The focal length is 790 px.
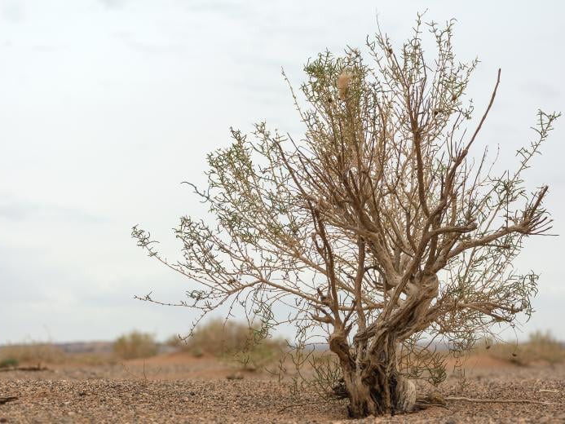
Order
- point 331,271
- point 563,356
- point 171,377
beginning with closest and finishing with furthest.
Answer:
point 331,271
point 171,377
point 563,356

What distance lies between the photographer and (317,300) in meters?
9.41

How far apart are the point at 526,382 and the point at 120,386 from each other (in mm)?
7356

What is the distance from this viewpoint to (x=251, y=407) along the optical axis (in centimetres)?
1038

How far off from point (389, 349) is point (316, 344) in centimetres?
87

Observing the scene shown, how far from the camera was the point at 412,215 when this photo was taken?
33.4 ft

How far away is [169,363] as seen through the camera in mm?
27260

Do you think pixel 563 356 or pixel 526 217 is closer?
pixel 526 217

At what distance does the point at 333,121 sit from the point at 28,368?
555 inches

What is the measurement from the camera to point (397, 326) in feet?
30.2

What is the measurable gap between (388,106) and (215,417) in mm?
4152

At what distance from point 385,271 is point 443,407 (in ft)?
6.55

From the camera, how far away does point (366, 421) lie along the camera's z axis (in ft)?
27.8

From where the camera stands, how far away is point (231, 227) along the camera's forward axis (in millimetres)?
9634

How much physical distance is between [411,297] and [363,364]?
98cm

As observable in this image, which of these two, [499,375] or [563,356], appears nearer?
[499,375]

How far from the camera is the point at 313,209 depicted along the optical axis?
8.45 m

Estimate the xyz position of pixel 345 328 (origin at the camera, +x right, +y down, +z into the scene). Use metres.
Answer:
(0.71, 1.32, 8.95)

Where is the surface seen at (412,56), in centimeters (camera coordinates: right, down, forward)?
(151, -181, 918)

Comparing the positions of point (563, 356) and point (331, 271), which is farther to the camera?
point (563, 356)

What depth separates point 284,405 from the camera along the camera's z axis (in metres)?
10.5

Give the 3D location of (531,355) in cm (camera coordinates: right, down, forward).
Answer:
(901, 518, 2855)

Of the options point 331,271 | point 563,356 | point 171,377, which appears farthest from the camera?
point 563,356
